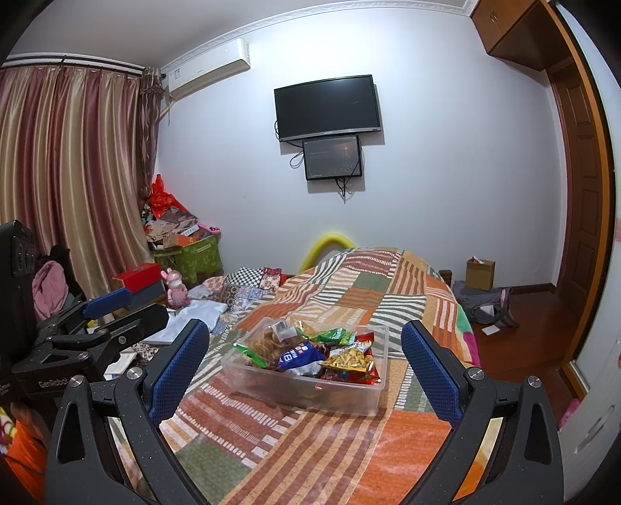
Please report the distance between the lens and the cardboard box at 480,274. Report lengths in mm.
Approximately 1243 mm
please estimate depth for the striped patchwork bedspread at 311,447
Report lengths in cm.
Approximately 24.5 cm
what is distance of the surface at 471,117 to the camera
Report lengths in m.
Approximately 1.195 m
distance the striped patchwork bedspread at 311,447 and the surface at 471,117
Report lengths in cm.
Approximately 199.2 cm
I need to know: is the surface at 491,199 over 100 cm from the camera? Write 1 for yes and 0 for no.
1
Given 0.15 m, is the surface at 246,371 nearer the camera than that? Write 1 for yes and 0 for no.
0
